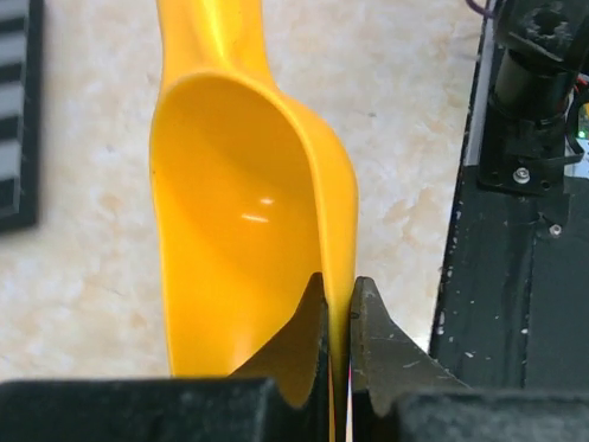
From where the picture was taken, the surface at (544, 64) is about 350 mm away.
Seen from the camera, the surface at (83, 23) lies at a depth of 571 mm.
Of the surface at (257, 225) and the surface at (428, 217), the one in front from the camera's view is the surface at (257, 225).
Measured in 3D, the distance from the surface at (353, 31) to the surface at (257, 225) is 419 mm.
